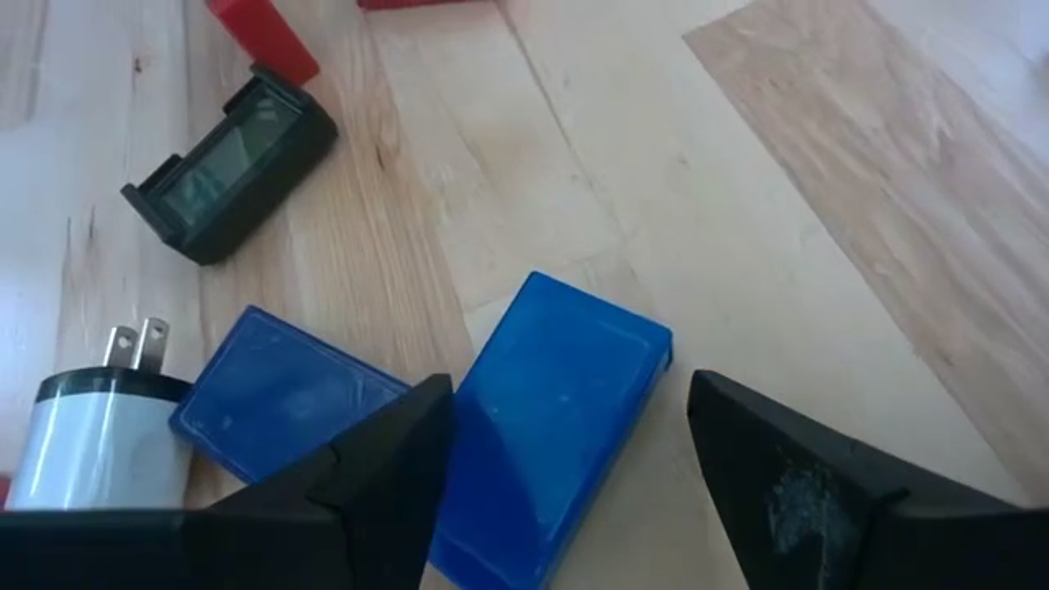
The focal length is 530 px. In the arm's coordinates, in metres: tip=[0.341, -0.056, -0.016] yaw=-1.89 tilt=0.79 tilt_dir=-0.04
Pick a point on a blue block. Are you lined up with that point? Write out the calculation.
Blue block: at (549, 426)
Where the gripper would land if it went straight down: (576, 392)
Gap right in the image ~ -0.004 m
Gap up in the image ~ -0.009 m
Image right, in the arm's axes = (cos(yaw), sin(yaw)) = (cos(-1.89), sin(-1.89)) = (-0.314, -0.949)
Image up, in the arm's axes = (-sin(yaw), cos(yaw)) = (0.949, -0.314)
Move = gap right * image right + gap up * image up = -0.004 * (-0.314, -0.949) + (-0.009) * (0.949, -0.314) = (-0.007, 0.007) m
Goal = tip + move = (0.341, -0.056) + (-0.007, 0.007) = (0.334, -0.049) m
Distance to move = sqrt((-0.007)**2 + 0.007**2) = 0.010 m
Lined up (within 0.02 m)? 0.010 < 0.02, so yes
